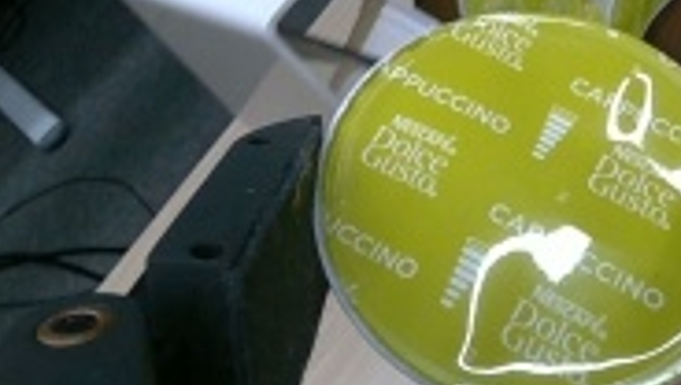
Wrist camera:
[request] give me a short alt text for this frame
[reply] Close-up of a Dolce Gusto cappuccino capsule lid
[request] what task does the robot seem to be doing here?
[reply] Probably picking up or placing a coffee capsule
[request] Is the spot at pixel (434,375) nearer than 60 mm to the camera or not?
[reply] No.
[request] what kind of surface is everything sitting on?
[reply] It looks like a light wood-toned tabletop.
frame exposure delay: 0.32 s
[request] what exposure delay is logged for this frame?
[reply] The logged exposure delay is 0.32 s.
[request] whats closer to the camera the coffee capsule at pixel (534,209) or the spot at pixel (283,94)
[reply] The closer one is the coffee capsule at pixel (534,209).
